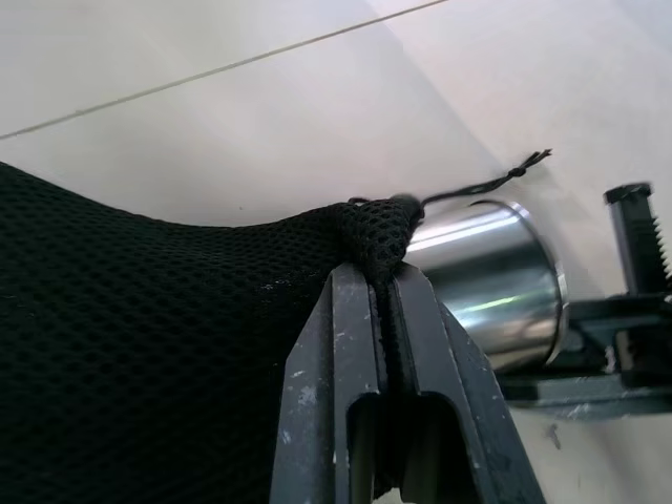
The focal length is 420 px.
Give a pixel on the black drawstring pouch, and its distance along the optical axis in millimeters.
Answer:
(159, 348), 85 millimeters

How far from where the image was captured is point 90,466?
79 millimetres

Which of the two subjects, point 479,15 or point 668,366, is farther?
point 479,15

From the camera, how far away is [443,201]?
0.580 ft

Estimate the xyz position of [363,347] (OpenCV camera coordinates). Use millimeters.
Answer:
(4, 14, 61)

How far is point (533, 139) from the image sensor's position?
0.682 ft

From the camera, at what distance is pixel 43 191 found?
10.4 centimetres

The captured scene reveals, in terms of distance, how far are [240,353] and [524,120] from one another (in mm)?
195

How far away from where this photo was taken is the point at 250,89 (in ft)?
0.582

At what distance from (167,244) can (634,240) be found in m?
0.150

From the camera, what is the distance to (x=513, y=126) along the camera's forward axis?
8.20 inches

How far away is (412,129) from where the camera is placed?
0.625 ft

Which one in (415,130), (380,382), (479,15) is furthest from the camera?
(479,15)

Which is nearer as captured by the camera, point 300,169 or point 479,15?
point 300,169

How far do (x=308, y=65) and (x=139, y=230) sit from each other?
12.6 centimetres

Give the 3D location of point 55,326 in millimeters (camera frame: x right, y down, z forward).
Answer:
(-58, 15, 85)

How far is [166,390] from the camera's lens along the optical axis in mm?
81

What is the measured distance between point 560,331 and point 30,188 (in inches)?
6.02
